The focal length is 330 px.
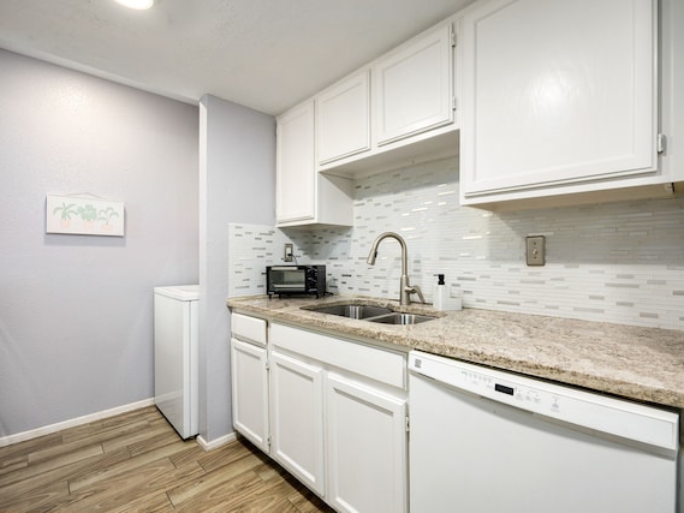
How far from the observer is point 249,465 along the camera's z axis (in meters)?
1.83

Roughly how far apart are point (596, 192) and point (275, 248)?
1.85 metres

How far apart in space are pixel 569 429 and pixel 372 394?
2.06ft

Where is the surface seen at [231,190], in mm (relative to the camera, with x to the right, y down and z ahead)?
(-693, -416, 2128)

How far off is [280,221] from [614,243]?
1.82 meters

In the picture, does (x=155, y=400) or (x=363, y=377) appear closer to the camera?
(x=363, y=377)

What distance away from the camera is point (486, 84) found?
1199 mm

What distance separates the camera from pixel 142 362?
2547mm

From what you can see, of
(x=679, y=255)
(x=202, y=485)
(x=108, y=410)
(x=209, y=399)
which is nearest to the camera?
(x=679, y=255)

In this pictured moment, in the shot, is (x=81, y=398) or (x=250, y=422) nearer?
(x=250, y=422)

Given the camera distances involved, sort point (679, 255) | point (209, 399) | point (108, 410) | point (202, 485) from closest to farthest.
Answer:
point (679, 255) → point (202, 485) → point (209, 399) → point (108, 410)

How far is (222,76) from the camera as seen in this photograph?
1.84 meters

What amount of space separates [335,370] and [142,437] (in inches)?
63.0

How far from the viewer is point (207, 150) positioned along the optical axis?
2028 millimetres

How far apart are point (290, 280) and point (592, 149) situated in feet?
5.36

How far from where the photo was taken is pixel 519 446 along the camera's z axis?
0.79 m

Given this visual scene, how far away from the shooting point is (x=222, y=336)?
207 centimetres

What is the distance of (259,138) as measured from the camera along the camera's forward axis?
2.26 metres

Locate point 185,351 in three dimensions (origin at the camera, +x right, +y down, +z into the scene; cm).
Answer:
(-92, 56, 201)

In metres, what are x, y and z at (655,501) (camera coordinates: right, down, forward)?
(0.59, 0.46, 0.60)

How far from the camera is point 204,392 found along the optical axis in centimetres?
203

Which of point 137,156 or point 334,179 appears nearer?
point 334,179

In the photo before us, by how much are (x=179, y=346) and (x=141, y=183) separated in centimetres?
129
